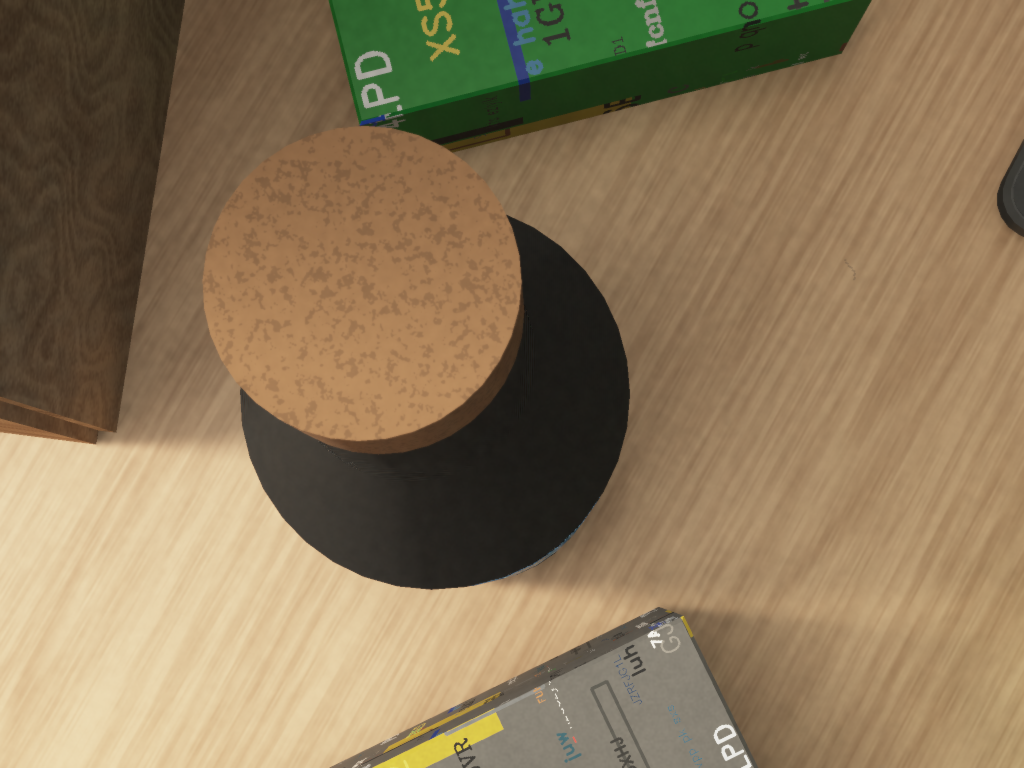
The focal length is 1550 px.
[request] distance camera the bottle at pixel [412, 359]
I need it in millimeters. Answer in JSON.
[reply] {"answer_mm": 144}
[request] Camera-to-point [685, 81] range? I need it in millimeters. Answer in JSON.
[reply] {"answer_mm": 373}
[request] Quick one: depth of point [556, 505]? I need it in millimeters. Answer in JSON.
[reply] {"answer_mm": 223}
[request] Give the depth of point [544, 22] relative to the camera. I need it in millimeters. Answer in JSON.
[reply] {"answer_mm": 344}
